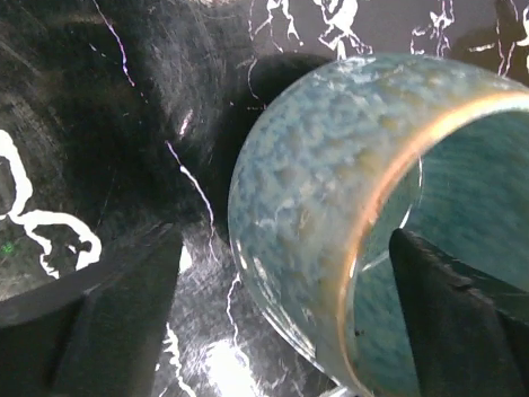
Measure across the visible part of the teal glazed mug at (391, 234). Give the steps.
Real size ≈ 9.4 cm
Edge pixels: (290, 342), (528, 89)
Size in pixels = √((528 - 290)² + (342 - 89)²) = 347 px
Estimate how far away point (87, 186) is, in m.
0.149
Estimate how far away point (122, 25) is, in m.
0.141
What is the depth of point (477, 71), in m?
0.126
